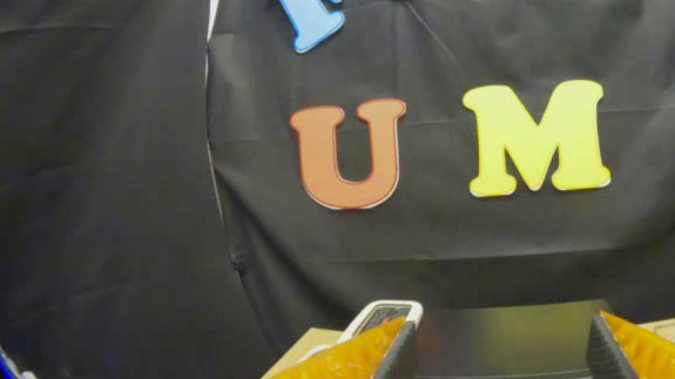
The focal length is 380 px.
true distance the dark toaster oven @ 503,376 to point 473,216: 568 mm
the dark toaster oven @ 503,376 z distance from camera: 393 mm
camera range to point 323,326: 1137 mm
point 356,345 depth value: 132 mm
